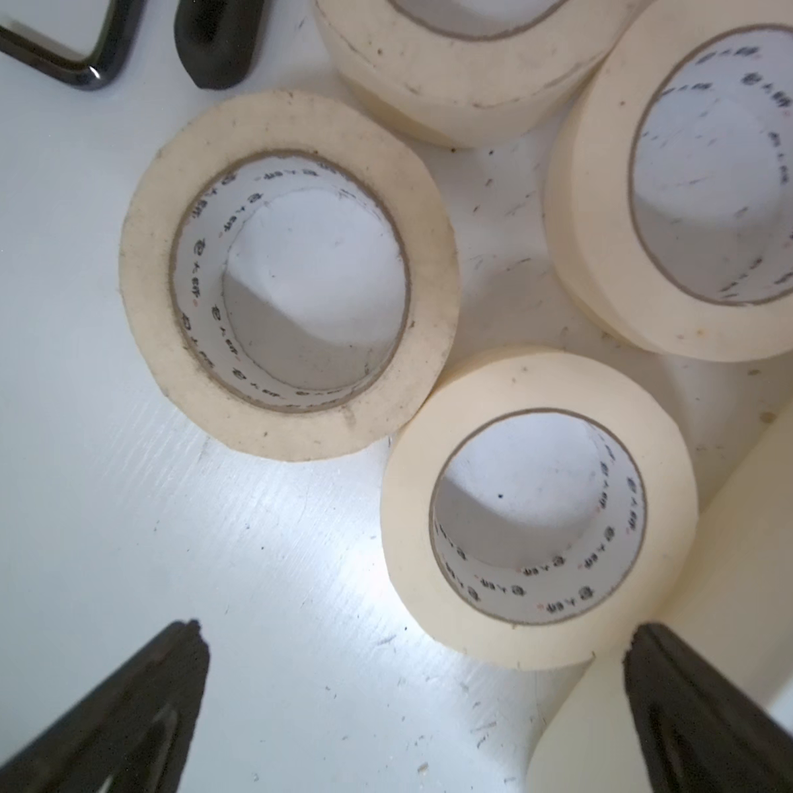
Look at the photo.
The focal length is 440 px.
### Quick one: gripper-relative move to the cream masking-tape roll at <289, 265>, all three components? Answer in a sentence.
I'd say 5.3 cm to the left, 4.9 cm up and 12.4 cm forward.

